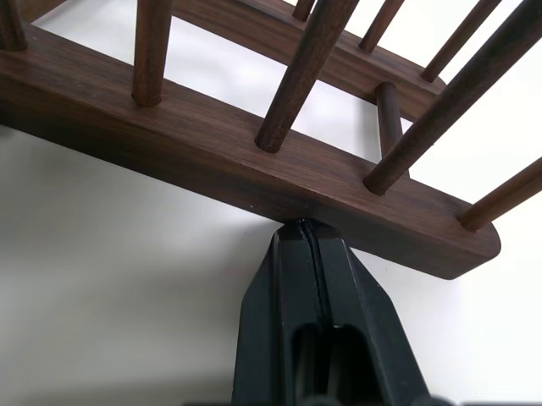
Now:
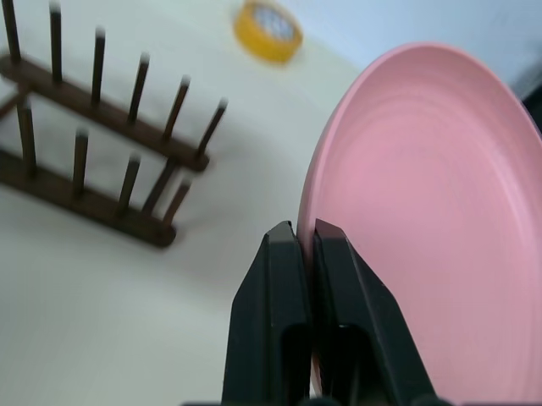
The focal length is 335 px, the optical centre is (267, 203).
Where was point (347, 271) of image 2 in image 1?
on the gripper
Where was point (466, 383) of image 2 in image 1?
out of view
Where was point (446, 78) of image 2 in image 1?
out of view
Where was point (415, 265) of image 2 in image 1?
out of view
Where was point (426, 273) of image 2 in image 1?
out of view
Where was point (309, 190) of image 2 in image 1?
moved
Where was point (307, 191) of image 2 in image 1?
moved
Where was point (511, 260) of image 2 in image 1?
out of view
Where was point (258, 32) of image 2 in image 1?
out of view
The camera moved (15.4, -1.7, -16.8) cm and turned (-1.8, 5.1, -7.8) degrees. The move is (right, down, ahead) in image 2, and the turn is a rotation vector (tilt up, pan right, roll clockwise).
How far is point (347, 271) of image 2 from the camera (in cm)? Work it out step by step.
Match in image 1: it moves with the camera, so can't triangulate
Estimated depth ≈ 7.2 cm
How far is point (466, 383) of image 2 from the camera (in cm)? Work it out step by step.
Match in image 1: out of view, so can't triangulate
Estimated depth ≈ 14.3 cm
